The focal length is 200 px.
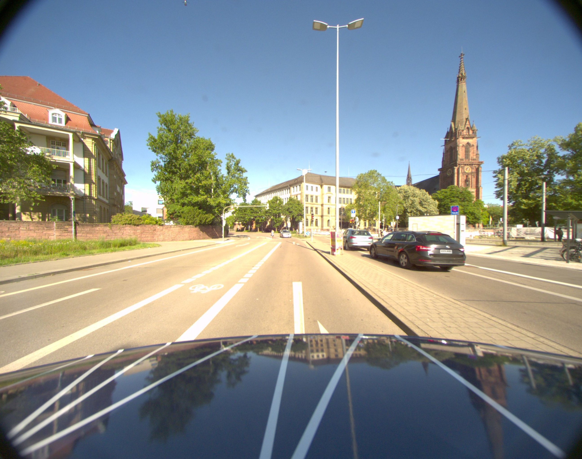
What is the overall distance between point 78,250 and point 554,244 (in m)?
42.7

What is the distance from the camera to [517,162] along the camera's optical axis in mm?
45421

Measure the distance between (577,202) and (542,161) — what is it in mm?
15438

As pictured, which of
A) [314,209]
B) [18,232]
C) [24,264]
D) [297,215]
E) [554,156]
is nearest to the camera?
[24,264]

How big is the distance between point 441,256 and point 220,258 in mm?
11128

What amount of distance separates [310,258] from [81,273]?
10572 millimetres

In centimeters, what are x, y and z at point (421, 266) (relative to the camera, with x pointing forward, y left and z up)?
(688, -435, -116)

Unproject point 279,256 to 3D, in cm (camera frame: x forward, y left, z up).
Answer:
(1315, 81, -157)

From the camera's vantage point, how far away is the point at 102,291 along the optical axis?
609cm

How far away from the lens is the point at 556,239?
77.4 feet

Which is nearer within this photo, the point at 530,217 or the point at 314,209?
the point at 530,217

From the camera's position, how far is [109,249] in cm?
1524

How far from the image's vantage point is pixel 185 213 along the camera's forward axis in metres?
30.7

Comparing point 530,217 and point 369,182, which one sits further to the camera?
point 369,182

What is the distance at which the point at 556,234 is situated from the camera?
23526mm

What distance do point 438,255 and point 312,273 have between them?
4.29 meters

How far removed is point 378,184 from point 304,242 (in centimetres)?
4676

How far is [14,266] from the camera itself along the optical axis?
9242 millimetres

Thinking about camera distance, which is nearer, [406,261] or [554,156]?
[406,261]

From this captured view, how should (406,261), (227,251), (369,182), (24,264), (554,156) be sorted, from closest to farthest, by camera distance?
(406,261)
(24,264)
(227,251)
(554,156)
(369,182)

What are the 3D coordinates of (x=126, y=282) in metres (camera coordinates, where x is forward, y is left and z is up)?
(7.09, 5.73, -1.76)

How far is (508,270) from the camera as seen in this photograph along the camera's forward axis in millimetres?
8501

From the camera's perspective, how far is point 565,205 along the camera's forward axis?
38.1 m
